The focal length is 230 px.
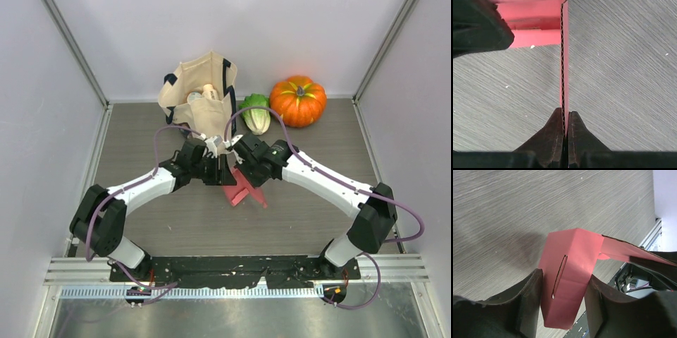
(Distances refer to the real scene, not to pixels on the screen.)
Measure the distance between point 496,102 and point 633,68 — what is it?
186 mm

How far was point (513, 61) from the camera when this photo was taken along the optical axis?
27.6 centimetres

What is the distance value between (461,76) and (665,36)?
0.846 ft

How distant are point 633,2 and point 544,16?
0.171 m

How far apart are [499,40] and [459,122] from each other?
0.215m

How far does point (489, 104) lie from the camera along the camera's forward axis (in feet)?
0.973

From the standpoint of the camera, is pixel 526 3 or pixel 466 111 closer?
pixel 526 3

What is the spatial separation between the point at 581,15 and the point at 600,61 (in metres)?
0.062

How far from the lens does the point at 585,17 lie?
262mm

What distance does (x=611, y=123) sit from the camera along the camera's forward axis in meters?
0.326

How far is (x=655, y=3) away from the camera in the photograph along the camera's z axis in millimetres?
262

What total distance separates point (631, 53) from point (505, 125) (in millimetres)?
194

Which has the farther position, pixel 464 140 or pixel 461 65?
pixel 464 140

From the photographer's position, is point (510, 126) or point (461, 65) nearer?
point (461, 65)

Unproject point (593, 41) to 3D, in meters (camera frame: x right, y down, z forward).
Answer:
(0.035, -0.052, 0.275)

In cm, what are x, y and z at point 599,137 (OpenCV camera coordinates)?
(5.2, 7.9, 33.4)

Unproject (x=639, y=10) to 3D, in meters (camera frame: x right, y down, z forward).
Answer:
(0.088, -0.087, 0.264)

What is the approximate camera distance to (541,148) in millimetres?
82

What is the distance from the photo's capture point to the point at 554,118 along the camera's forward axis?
0.121 meters

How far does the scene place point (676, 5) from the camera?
10.44 inches

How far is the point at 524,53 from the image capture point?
273 mm

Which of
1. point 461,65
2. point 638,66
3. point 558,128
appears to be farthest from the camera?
point 638,66

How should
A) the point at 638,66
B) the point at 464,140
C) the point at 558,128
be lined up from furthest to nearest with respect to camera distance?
the point at 464,140 → the point at 638,66 → the point at 558,128
